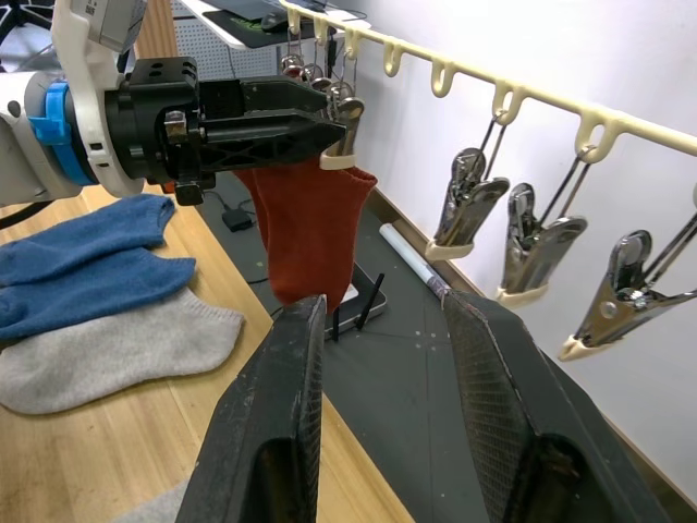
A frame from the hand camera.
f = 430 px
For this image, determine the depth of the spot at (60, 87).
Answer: It's 19 centimeters away.
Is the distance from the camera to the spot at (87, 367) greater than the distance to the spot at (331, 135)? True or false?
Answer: True
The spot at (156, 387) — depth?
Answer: 33 centimeters or so.
